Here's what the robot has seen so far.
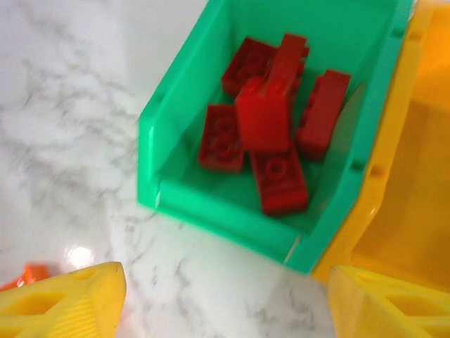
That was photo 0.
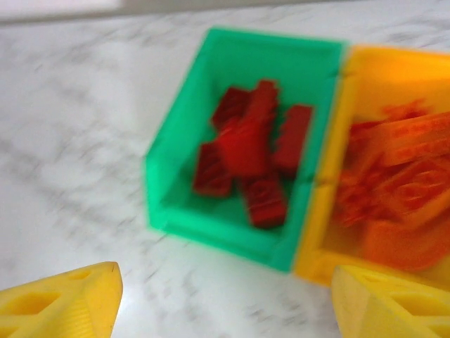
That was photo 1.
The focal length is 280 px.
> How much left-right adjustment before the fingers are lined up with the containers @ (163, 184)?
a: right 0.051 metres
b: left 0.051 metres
b
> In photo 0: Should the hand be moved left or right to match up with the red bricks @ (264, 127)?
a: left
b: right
b
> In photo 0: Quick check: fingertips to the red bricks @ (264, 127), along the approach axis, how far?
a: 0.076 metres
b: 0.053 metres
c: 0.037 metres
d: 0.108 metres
d
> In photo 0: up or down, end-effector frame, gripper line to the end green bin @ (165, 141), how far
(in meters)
up 0.017 metres
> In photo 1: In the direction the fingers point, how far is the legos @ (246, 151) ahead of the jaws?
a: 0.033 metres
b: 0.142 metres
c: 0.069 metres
b
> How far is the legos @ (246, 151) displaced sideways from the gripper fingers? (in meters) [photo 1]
right 0.015 metres
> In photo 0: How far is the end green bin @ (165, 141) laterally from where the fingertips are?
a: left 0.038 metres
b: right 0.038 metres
a
